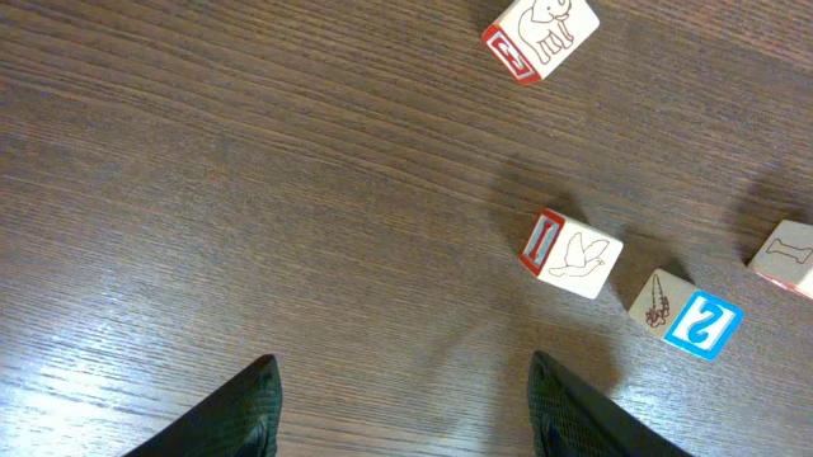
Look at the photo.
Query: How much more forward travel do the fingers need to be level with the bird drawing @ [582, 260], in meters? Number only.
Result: 0.090
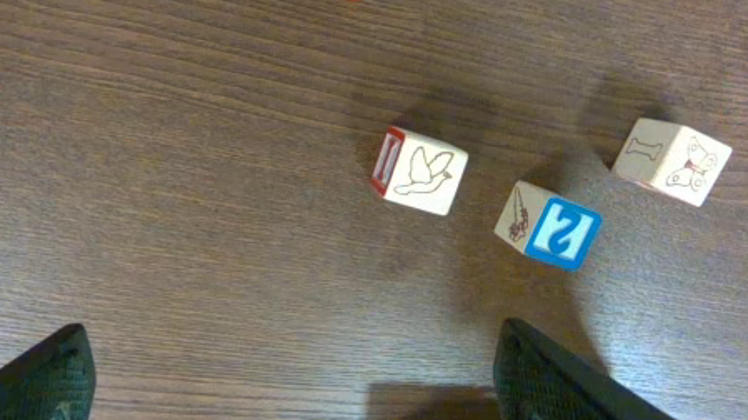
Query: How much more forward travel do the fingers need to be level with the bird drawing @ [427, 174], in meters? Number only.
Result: 0.138
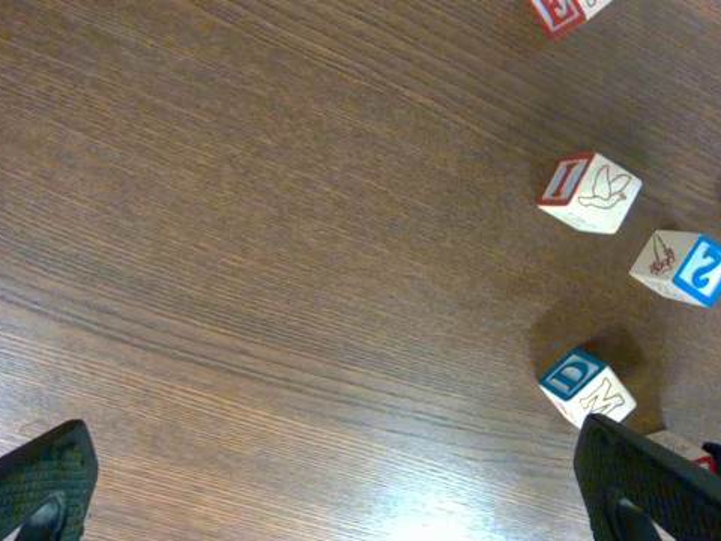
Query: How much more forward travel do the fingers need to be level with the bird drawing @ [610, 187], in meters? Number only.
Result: 0.161
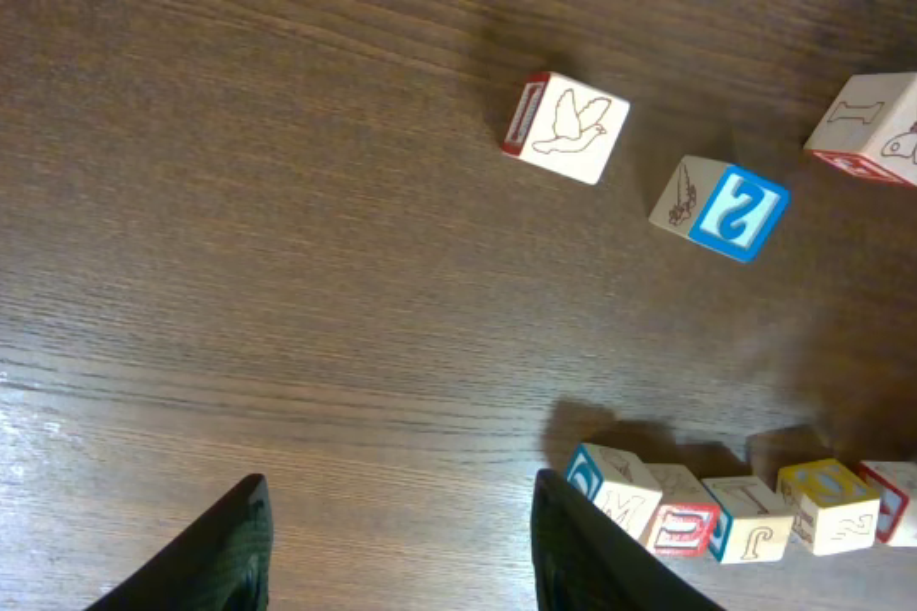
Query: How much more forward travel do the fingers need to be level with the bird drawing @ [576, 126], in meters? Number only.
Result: 0.125
